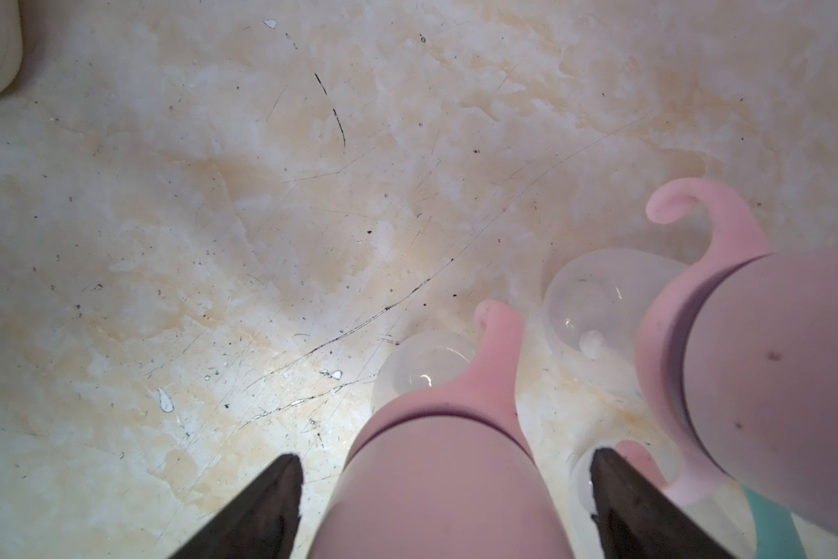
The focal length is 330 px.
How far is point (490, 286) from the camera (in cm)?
23.4
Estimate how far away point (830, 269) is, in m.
0.076
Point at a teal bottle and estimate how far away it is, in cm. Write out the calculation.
Location: (771, 529)
Opposite edges: (756, 552), (798, 533)
Size in the image = √((798 − 756)² + (552 − 533)²) = 46 px
True size ≈ 1.8 cm
Depth = focal length × true size / size in the image = 330 × 1.8 / 46 = 12.9 cm
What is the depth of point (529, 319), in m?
0.236
